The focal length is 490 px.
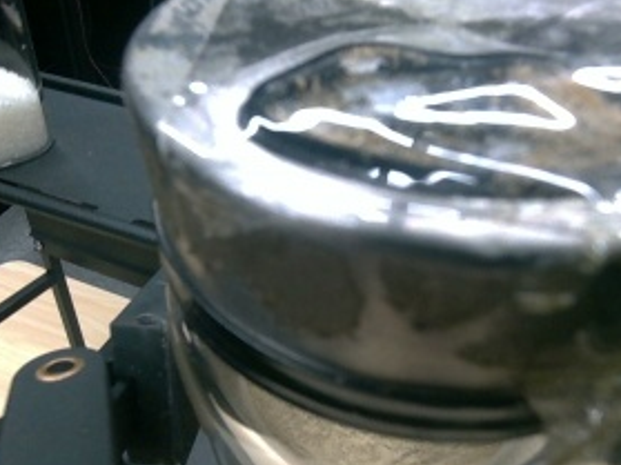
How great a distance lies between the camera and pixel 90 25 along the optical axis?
1338 mm

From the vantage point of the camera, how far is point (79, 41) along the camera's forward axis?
1.342 meters

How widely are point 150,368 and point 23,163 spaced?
195 mm

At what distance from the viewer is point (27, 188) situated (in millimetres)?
213

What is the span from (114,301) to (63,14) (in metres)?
1.024

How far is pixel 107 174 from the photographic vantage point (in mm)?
226

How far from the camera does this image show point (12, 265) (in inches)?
24.79

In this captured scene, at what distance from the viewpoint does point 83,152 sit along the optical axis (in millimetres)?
242

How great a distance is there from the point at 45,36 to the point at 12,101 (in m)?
1.332

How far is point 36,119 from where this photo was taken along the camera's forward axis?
230 mm

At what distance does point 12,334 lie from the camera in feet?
1.739

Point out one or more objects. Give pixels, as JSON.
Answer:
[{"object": "metal lid", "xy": [461, 196]}]

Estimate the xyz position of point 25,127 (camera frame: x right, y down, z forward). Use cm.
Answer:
(-12.8, -4.7, 22.4)

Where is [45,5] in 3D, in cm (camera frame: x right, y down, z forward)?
(-67.3, -57.9, 126.4)
